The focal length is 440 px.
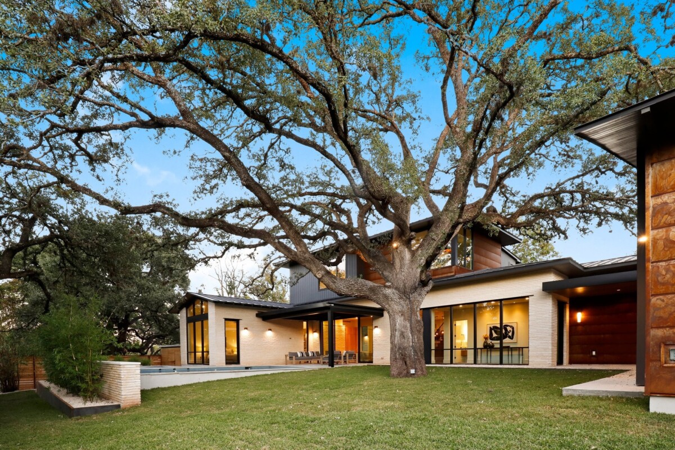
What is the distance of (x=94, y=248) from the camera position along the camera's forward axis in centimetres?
1331

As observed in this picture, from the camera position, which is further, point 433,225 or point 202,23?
point 433,225

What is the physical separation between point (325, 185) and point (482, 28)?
5950 millimetres

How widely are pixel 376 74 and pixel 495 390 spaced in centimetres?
903

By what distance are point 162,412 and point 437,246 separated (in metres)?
7.04

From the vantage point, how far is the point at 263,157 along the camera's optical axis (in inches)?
547

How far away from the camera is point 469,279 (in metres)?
16.0

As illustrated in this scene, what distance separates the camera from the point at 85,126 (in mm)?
11234

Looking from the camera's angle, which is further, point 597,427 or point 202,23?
point 202,23

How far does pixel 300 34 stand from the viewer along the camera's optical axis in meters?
9.23

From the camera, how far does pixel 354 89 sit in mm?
12438

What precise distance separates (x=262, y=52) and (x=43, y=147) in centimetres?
719

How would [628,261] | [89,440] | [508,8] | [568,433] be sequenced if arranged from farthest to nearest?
1. [628,261]
2. [508,8]
3. [89,440]
4. [568,433]

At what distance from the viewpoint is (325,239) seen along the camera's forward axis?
14.8 metres

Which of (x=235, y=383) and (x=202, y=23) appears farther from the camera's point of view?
(x=235, y=383)

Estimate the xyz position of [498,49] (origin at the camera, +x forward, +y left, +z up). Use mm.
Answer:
(8617, -3158, 3456)

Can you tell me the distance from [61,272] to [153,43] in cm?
1048

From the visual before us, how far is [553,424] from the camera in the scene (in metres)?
5.45

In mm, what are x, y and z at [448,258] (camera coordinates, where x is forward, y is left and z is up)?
(18078, -4560, -1381)

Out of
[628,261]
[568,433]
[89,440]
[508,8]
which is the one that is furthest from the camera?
[628,261]

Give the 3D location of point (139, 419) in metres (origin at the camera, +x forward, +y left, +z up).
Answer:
(7.84, 3.55, -3.49)

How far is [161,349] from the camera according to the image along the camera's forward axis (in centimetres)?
2438

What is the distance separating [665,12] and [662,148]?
606 centimetres
